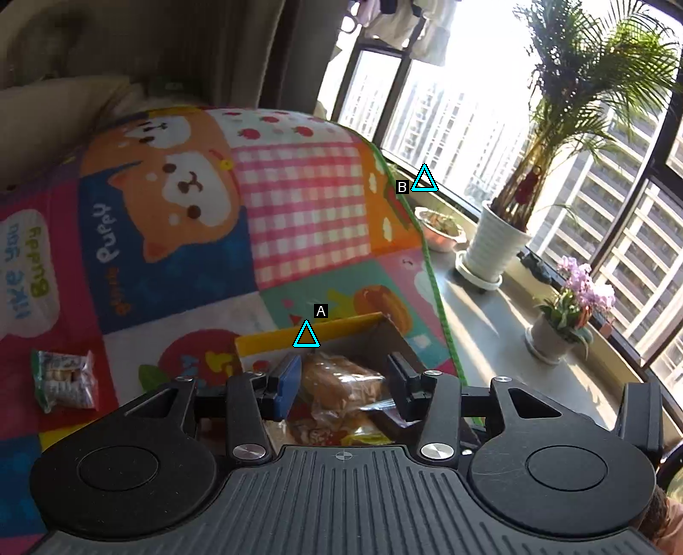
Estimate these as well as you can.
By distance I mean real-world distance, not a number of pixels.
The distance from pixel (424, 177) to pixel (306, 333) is 2330mm.
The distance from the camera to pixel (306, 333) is 284mm.
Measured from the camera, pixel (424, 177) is 2341mm away.
